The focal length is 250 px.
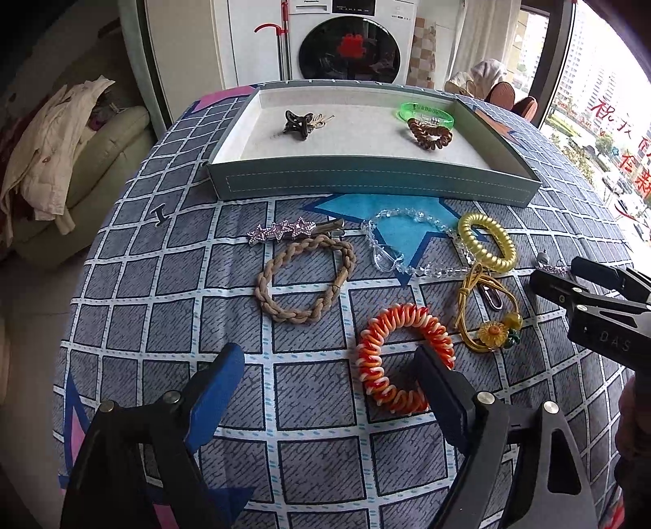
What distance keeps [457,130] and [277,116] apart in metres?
0.242

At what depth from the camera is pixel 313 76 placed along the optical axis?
0.927m

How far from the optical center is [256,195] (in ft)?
0.588

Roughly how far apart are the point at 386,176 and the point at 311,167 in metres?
0.054

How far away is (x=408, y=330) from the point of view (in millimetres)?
129

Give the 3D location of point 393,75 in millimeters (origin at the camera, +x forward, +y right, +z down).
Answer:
(937, 330, -1033)

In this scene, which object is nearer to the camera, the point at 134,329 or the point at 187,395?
the point at 187,395

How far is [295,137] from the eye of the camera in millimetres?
227

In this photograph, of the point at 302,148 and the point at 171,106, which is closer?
the point at 302,148

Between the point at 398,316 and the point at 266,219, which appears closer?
the point at 398,316

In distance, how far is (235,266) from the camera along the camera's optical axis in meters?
0.149

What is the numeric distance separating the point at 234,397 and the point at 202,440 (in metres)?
0.047

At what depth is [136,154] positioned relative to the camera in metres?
0.670

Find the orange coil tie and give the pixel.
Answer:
[403,354]

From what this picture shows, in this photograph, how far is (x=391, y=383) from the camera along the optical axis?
11.5 cm

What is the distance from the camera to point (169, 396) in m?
0.067

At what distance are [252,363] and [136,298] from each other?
103 millimetres

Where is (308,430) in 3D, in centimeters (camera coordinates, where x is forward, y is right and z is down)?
(10.2, -0.9, 7.1)
